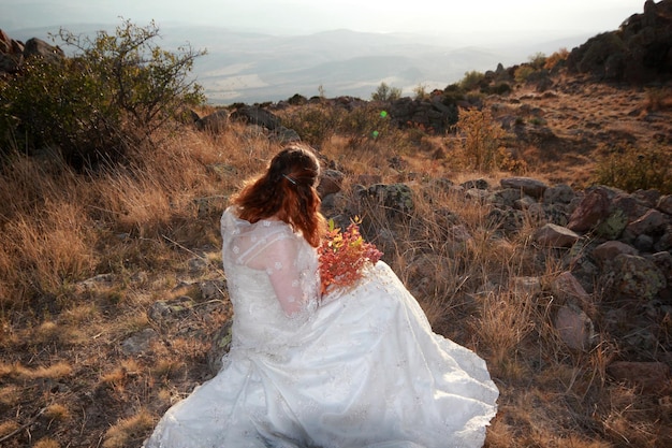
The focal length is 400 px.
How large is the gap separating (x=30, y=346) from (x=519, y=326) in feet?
13.2

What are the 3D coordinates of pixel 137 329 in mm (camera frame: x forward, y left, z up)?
(3479, 1708, -907)

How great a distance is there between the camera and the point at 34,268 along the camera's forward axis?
159 inches

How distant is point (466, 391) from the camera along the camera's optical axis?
104 inches

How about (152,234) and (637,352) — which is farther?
(152,234)

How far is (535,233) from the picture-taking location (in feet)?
15.3

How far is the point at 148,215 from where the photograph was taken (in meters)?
4.91

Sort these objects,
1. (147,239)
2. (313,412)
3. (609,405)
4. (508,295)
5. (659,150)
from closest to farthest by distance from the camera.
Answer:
(313,412) < (609,405) < (508,295) < (147,239) < (659,150)

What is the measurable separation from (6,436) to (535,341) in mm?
3873

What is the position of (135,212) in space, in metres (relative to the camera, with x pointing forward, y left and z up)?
(4.88, 2.42, 0.14)

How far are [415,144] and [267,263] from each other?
513 inches

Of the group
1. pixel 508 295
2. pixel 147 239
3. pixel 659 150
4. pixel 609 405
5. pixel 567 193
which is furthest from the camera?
pixel 659 150

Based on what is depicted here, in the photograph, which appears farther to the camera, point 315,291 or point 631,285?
point 631,285

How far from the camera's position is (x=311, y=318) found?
237 centimetres

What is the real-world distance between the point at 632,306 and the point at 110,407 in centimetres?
443

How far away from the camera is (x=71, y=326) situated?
137 inches

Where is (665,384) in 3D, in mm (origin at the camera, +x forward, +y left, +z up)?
(2963, -2417, -1175)

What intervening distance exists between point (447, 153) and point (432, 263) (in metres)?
8.51

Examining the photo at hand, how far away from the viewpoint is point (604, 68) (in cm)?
2133

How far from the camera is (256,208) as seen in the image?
2.39m

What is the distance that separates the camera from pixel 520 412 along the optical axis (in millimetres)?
2805

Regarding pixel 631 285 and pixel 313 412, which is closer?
pixel 313 412

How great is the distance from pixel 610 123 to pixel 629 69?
23.9 ft
